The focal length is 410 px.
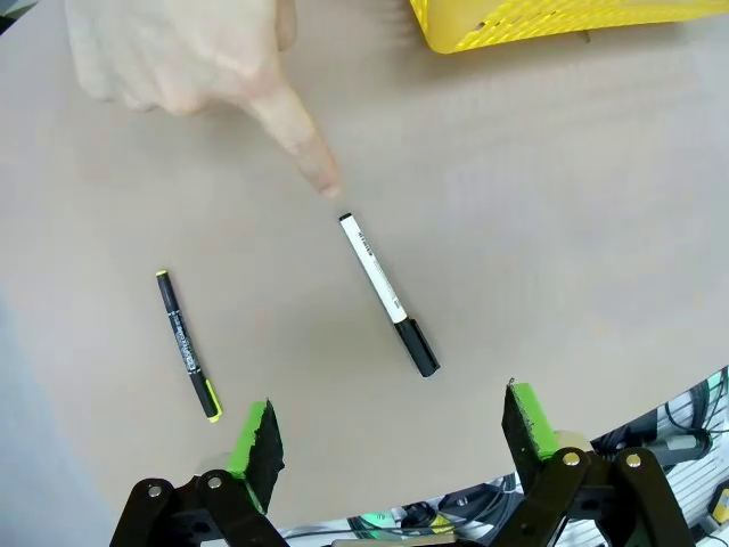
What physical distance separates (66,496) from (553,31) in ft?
2.273

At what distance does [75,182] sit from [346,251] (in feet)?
0.816

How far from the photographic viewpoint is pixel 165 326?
316 millimetres

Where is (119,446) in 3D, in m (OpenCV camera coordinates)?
(-0.248, 0.170, 0.343)

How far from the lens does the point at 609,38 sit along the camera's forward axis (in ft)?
0.861

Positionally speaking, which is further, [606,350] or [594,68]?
[606,350]

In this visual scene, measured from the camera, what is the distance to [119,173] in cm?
29.2

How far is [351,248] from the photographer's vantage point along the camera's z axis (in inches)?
11.92

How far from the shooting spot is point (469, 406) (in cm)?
32.6

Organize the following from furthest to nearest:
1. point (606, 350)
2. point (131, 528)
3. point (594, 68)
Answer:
point (606, 350) > point (594, 68) > point (131, 528)

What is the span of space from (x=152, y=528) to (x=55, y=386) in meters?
0.375

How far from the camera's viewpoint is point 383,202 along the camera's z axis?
0.968 ft

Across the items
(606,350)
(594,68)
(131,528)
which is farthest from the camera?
(606,350)

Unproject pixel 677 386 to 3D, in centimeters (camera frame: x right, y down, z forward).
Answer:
(32.0, 11.1, 32.3)

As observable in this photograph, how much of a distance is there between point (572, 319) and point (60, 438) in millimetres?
530

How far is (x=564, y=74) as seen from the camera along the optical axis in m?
0.272

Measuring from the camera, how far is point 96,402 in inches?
13.15

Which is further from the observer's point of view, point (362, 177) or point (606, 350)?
point (606, 350)

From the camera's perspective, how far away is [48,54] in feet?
0.883

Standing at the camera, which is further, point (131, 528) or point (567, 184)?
point (567, 184)

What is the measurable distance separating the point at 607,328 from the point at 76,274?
47.1cm

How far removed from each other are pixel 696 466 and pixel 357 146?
78.6 centimetres

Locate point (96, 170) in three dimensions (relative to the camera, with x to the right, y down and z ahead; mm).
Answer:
(-227, -92, 292)
